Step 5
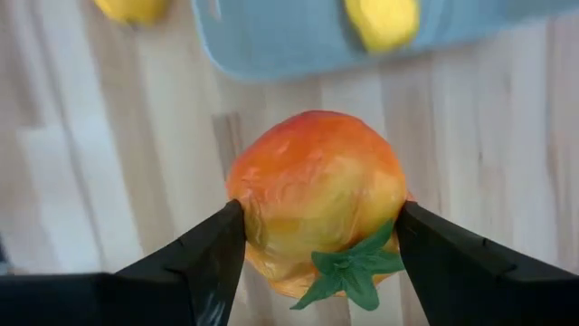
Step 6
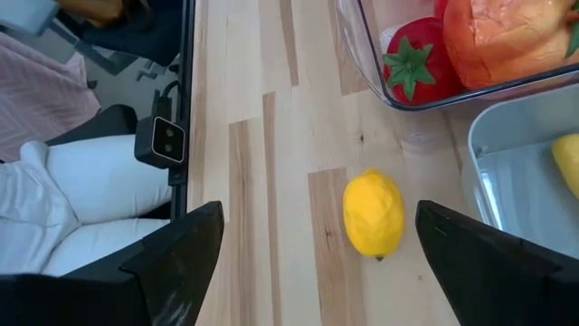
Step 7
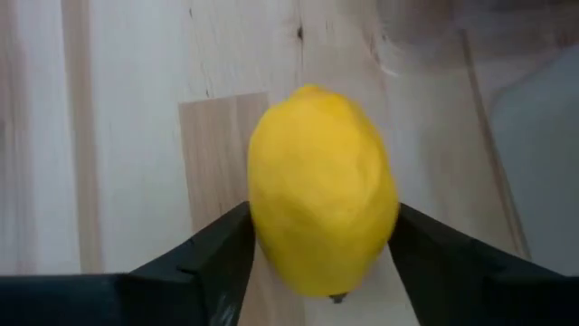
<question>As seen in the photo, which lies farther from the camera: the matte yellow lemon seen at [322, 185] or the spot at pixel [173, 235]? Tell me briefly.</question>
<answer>That's the spot at pixel [173, 235].</answer>
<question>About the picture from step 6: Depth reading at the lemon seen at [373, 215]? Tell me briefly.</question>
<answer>The lemon seen at [373, 215] sits about 8.3 inches away.</answer>
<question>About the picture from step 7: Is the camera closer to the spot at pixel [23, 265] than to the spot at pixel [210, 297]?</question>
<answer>No</answer>
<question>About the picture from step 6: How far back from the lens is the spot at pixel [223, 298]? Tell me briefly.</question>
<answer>The depth is 11.1 inches.</answer>
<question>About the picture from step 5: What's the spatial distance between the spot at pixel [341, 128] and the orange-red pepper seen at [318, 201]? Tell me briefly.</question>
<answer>Estimated: 1.2 inches.</answer>
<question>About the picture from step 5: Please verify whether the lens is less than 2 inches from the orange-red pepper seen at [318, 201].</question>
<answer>No</answer>
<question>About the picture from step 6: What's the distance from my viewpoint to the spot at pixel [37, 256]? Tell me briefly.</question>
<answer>I'd estimate 22.2 inches.</answer>
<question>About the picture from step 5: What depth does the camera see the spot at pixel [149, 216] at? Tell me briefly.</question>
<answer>Maybe 10.1 inches.</answer>
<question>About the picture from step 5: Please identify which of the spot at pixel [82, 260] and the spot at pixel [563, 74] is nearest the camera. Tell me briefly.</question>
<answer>The spot at pixel [563, 74] is the nearer one.</answer>
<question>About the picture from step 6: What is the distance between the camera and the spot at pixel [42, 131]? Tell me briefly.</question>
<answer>That's 70.4 inches.</answer>
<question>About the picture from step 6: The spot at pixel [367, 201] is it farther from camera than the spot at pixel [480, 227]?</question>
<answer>Yes</answer>
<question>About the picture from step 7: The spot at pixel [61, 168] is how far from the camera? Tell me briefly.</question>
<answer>About 4.6 inches.</answer>
